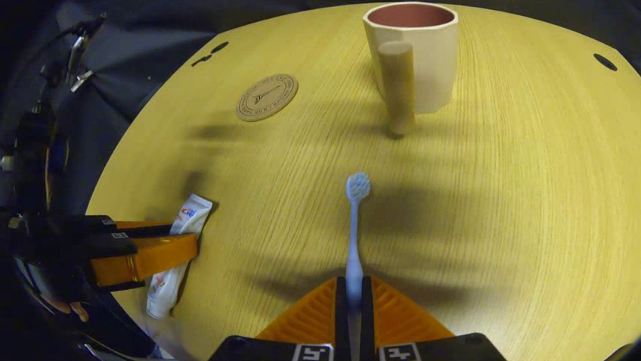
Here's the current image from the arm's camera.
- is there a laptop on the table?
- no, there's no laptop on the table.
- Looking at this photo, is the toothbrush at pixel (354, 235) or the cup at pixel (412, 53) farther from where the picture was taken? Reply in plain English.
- The toothbrush sits farther back.
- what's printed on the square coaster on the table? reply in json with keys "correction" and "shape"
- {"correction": "the coaster isn't square, it's round, with dark markings on it", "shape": "round"}
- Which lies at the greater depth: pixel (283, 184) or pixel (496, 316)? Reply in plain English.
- It's pixel (283, 184).
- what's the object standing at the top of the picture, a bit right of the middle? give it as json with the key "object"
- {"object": "mug"}
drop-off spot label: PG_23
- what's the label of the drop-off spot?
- it's PG_23
